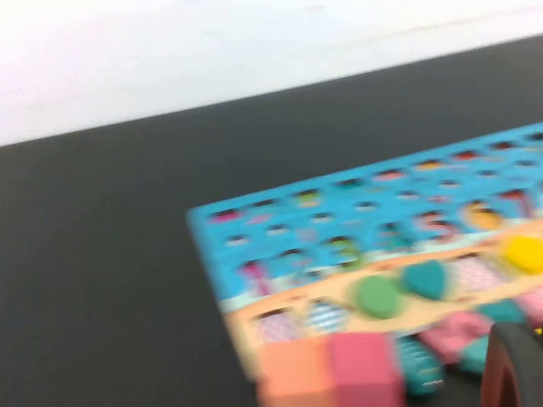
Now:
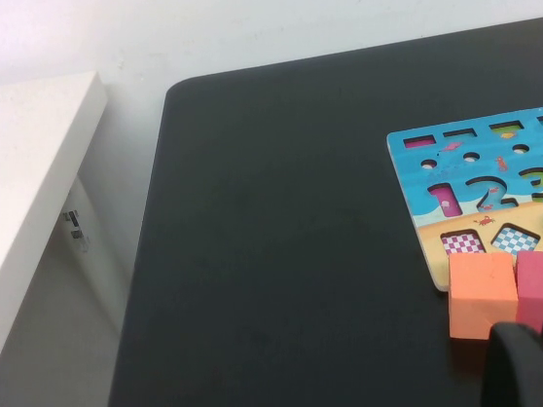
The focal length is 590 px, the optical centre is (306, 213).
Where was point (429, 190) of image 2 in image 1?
[240, 268]
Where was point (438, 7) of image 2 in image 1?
[234, 73]
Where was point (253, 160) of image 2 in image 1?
[44, 251]
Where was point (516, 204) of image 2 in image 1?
[324, 277]
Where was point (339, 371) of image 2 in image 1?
out of view
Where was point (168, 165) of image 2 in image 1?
out of view
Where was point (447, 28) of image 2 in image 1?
[245, 93]
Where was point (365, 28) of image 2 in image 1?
[162, 95]
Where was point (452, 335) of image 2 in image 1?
out of view
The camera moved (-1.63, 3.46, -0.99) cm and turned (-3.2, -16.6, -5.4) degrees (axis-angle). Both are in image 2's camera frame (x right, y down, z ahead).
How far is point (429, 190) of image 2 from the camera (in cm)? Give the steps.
Same point in image 1: (240, 268)
Lens distortion: small
Without the rotation = (240, 268) rotated by (3.2, 16.6, 5.4) degrees = (409, 237)
Parallax in y = 237 - 190 = 47 px
Pixels from centre = 237 - 213 = 24 px
Depth = (focal length × move down - pixels from centre × move ahead) / parallax = (590 × 3.46 - 24 × (-0.99)) / 47 = (2041.4 - (-23.76)) / 47 = 2065.16 / 47 = 43.9 cm
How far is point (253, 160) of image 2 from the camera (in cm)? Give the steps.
Same point in image 1: (44, 251)
Lens distortion: small
Without the rotation = (44, 251) rotated by (3.2, 16.6, 5.4) degrees = (229, 201)
Parallax in y = 201 - 160 = 41 px
Pixels from centre = 201 - 213 = -12 px
Depth = (focal length × move down - pixels from centre × move ahead) / parallax = (590 × 3.46 - (-12) × (-0.99)) / 41 = (2041.4 - 11.88) / 41 = 2029.52 / 41 = 49.5 cm
